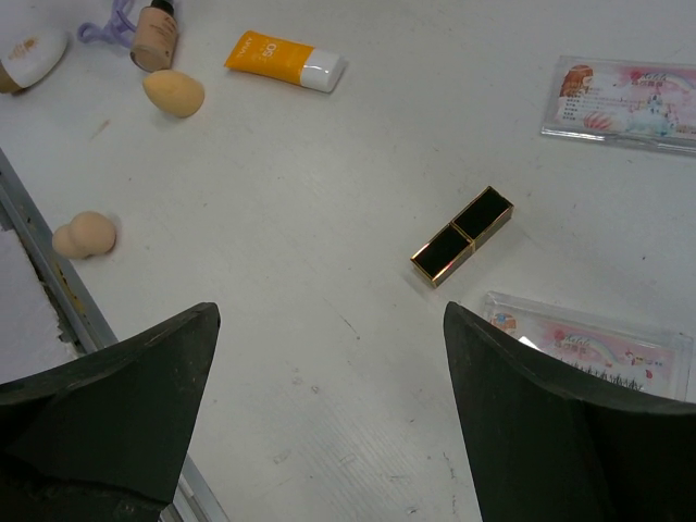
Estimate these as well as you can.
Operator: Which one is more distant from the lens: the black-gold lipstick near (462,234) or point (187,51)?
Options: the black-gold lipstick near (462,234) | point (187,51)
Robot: point (187,51)
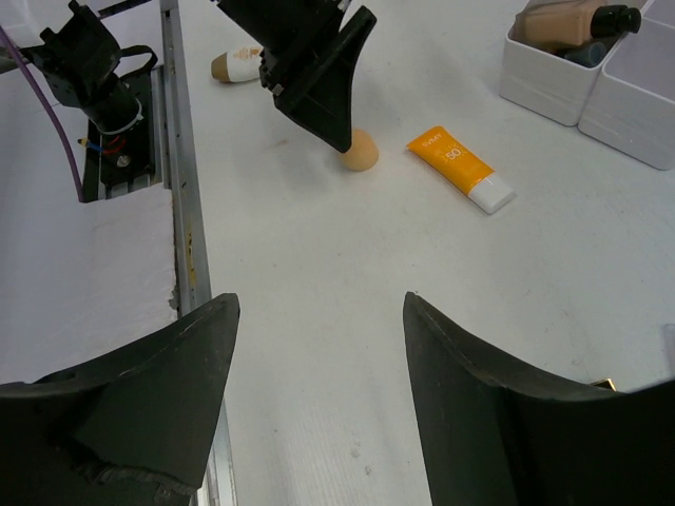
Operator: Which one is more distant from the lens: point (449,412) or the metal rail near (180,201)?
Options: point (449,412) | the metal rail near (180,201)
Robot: the metal rail near (180,201)
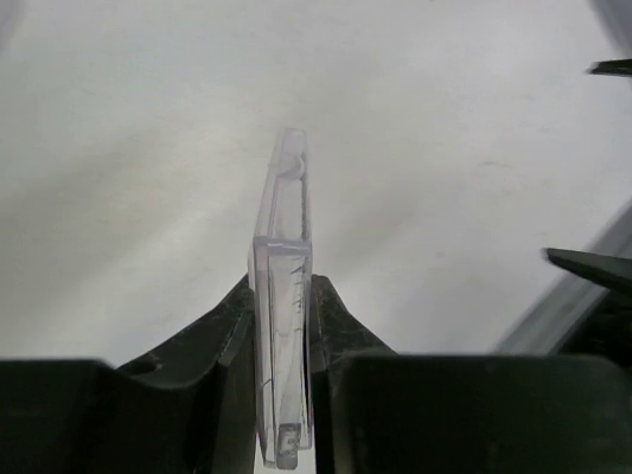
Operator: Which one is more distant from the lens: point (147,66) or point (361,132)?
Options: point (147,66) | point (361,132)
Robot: point (361,132)
